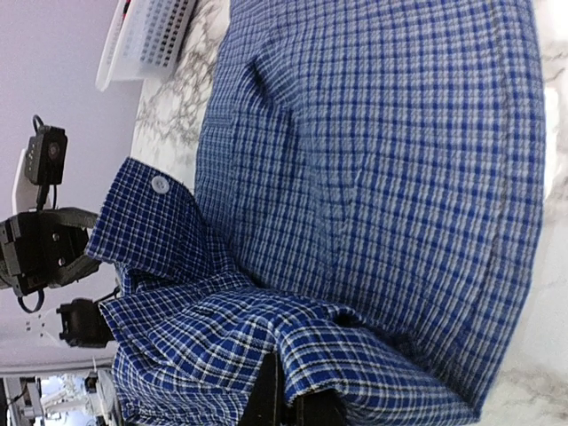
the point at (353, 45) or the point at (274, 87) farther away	The point at (274, 87)
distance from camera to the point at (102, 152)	23.6 inches
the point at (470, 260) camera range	4.5 inches
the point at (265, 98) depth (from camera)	8.4 inches
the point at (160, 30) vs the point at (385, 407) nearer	The point at (385, 407)
